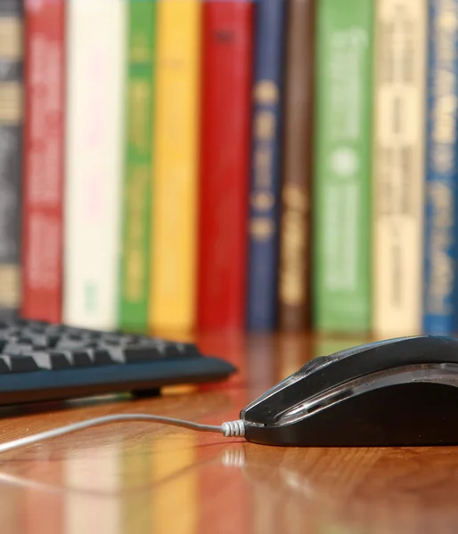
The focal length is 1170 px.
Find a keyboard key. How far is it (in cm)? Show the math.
Pixel: (141, 354)
Edges: (125, 354), (160, 353)
Span in pixels = √((160 − 125)² + (354 − 353)²) = 35 px
Real span ≈ 1.6 cm
Depth = focal length × real span ÷ span in pixels = 1170 × 1.6 ÷ 35 = 53.5 cm
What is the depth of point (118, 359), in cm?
51.7
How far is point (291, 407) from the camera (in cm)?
41.7
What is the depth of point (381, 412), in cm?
41.9
